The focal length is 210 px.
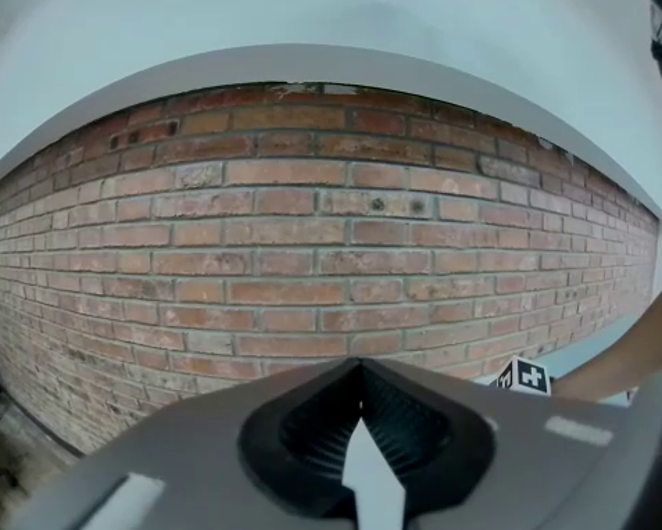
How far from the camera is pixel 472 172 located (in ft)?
1.26

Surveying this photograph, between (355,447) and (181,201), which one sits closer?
(355,447)

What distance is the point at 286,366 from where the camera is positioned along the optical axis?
1.418ft

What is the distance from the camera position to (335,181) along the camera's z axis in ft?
1.27

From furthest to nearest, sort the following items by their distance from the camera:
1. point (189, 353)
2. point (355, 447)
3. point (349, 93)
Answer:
point (189, 353) → point (349, 93) → point (355, 447)

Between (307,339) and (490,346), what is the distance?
476 millimetres

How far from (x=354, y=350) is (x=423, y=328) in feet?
0.53

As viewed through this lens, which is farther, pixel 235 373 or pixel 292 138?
pixel 235 373

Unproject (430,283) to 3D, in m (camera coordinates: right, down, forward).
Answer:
(0.214, 0.042, 0.417)

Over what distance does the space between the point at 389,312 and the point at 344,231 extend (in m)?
0.19

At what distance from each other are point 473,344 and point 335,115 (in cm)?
62.6

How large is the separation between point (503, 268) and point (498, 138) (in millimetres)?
338

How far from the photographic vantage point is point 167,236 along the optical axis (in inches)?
15.43

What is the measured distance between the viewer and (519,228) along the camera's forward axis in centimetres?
40.7

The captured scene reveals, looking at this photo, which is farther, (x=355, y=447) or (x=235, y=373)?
(x=235, y=373)

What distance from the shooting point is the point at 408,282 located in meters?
0.41

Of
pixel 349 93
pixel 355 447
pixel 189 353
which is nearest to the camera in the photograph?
pixel 355 447

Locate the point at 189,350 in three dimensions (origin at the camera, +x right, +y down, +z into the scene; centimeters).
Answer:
(-32.4, 19.2, 42.4)

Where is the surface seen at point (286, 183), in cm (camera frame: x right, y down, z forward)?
(-8.7, -15.4, 38.5)

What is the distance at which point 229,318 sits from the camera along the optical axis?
0.42 metres

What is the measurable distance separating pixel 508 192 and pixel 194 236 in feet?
2.37

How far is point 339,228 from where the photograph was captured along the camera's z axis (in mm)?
398

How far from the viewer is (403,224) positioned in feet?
1.31
